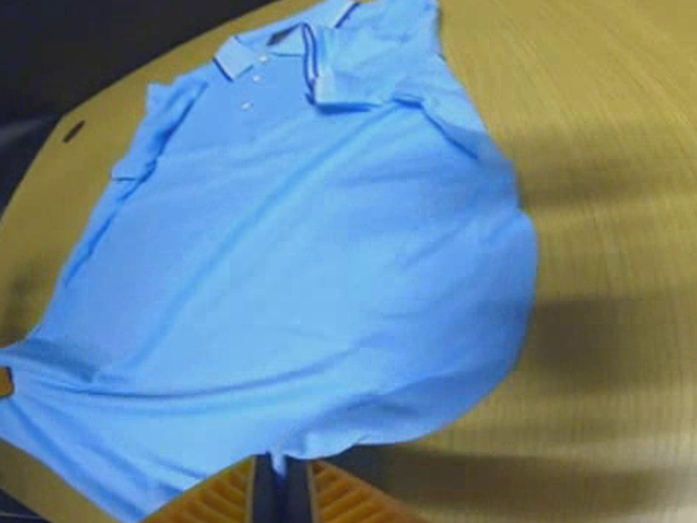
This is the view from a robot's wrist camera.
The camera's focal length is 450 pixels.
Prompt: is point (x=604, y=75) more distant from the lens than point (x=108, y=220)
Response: no

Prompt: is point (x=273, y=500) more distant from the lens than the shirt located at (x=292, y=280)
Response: no

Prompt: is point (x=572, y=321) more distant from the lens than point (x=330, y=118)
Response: no

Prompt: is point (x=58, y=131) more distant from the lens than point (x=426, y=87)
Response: yes

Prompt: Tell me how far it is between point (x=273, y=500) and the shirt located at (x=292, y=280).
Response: 16.3 cm

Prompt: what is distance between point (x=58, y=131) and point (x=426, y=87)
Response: 71.8 cm

